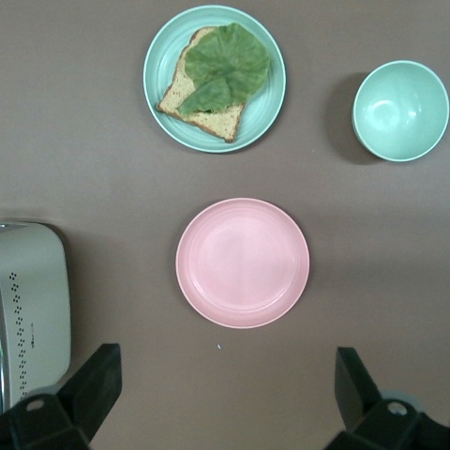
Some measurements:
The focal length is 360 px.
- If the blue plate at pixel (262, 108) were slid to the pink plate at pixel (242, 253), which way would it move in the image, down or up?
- down
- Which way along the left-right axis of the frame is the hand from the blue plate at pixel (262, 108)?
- left
